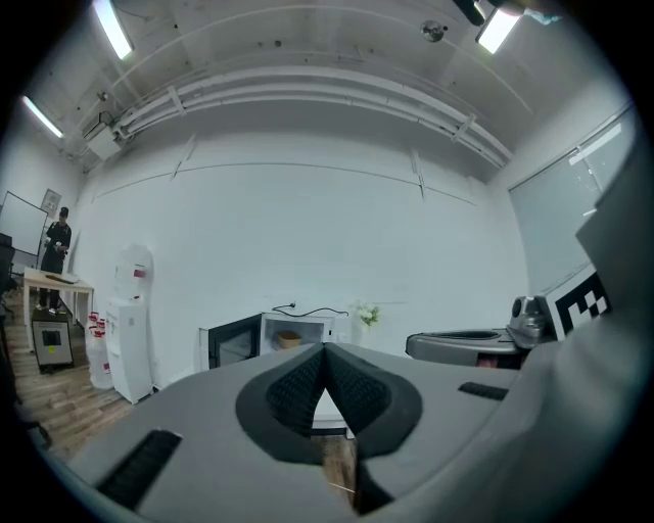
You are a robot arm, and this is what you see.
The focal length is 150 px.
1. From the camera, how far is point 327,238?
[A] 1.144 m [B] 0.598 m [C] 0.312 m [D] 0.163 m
[A] 1.144 m
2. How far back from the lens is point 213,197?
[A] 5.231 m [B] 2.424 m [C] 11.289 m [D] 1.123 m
[D] 1.123 m
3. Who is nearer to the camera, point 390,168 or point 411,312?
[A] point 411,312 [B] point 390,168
[A] point 411,312
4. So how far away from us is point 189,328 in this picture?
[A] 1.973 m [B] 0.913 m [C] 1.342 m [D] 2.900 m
[B] 0.913 m
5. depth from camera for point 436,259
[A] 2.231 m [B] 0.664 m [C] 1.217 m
[C] 1.217 m
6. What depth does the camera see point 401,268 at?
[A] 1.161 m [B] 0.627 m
[A] 1.161 m
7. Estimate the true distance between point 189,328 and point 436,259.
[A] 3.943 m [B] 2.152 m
[B] 2.152 m
